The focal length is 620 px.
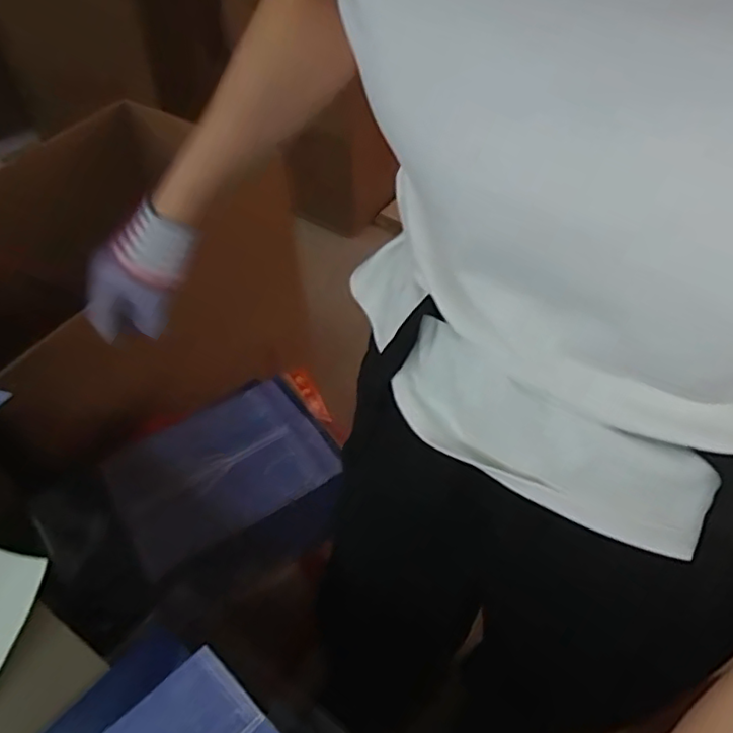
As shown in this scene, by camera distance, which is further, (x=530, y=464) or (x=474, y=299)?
(x=530, y=464)

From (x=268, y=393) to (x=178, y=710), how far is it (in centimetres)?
55.1

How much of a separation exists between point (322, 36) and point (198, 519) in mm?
611

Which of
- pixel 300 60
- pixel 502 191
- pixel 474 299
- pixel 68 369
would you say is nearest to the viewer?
pixel 502 191

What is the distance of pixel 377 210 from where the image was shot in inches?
84.12

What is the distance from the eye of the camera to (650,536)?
1.100 feet

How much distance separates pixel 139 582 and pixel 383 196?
1.648 meters

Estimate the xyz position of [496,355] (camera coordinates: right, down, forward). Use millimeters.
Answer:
(65, -5, 309)

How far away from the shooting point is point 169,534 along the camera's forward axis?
2.623 ft

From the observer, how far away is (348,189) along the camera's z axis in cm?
195.4

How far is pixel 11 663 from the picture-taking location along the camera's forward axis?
0.447 meters

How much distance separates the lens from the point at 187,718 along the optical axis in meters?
0.417

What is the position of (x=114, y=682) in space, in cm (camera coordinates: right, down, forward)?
(-17.8, 22.3, 43.4)

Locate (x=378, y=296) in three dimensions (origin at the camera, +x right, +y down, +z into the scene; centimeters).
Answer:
(0.8, -5.0, 43.6)

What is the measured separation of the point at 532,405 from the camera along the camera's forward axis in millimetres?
331

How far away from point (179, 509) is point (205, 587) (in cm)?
12.0

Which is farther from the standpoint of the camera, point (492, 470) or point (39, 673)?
point (39, 673)

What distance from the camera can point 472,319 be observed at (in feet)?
0.982

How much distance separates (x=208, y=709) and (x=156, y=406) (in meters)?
0.668

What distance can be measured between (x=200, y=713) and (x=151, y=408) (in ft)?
2.168

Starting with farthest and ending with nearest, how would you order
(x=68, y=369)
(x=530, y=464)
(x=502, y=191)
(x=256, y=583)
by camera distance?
(x=68, y=369)
(x=256, y=583)
(x=530, y=464)
(x=502, y=191)

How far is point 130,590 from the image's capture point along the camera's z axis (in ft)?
2.449
